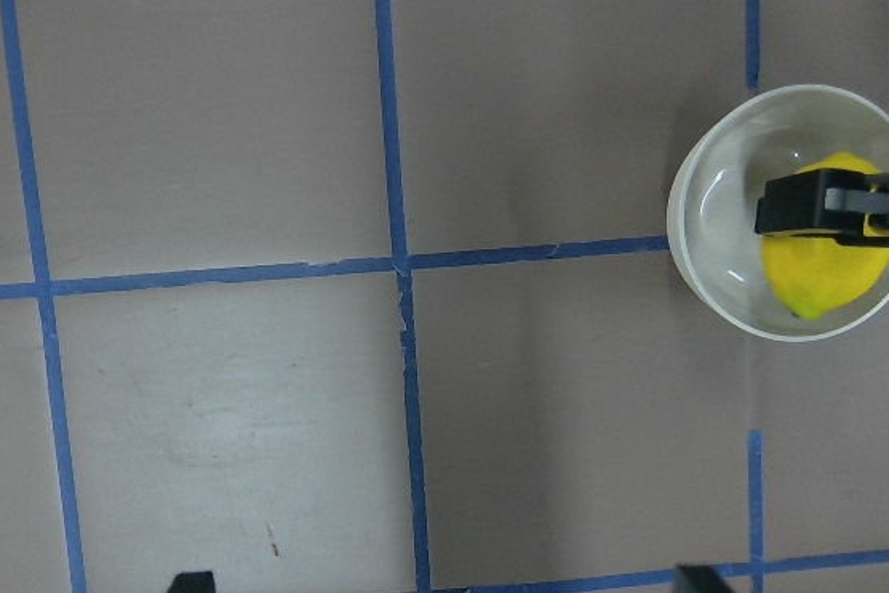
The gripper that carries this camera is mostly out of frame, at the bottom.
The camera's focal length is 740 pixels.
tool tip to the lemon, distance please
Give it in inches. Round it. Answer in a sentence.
Measured from the fingertips, the lemon is 15 in away.
